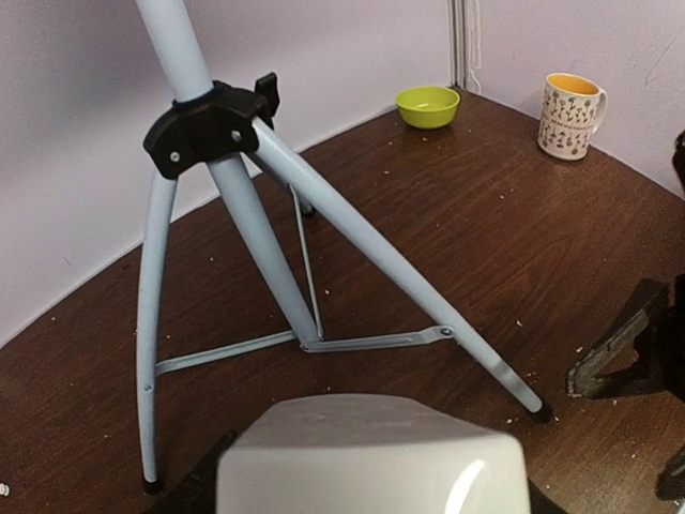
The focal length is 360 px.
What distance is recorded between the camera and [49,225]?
426 mm

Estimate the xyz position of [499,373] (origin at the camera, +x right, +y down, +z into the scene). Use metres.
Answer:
(0.100, 0.071, 0.224)

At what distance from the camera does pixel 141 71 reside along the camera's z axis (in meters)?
0.400

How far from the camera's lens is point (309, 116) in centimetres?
60.2

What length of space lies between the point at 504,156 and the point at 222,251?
17.50 inches

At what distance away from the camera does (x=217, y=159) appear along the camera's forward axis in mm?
164

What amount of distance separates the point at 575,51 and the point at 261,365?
0.706m

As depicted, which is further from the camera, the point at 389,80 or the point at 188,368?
the point at 389,80

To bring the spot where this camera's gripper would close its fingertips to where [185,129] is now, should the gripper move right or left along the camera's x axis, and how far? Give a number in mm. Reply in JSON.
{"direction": "left", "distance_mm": 75}

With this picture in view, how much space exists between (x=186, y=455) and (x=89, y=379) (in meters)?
0.193

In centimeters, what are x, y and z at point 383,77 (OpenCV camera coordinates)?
(6.3, -37.3, 63.9)

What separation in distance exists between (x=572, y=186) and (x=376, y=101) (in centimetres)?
40.6

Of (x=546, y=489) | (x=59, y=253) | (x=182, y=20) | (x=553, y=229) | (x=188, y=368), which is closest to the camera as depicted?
(x=182, y=20)

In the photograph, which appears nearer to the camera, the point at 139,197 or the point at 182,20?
the point at 182,20

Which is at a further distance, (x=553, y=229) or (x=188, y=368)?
(x=553, y=229)

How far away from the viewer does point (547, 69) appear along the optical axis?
555mm

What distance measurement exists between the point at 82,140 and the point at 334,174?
0.391m

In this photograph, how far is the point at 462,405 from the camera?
29.0cm

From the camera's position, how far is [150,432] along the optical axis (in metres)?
0.225

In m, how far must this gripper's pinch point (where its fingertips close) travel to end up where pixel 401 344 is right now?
0.136

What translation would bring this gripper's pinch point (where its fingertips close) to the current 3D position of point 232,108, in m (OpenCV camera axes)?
(-0.052, -0.121, 0.045)

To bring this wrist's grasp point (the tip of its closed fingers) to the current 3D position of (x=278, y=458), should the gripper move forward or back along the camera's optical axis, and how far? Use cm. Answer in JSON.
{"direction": "back", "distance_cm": 3.9}

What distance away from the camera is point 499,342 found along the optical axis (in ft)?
1.061

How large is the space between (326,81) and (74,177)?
1.472ft

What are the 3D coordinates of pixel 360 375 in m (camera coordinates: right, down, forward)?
(0.008, 0.100, 0.327)

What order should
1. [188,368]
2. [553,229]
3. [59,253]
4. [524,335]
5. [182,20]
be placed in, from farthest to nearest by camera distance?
[59,253] > [553,229] > [188,368] > [524,335] > [182,20]

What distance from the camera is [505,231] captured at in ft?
1.354
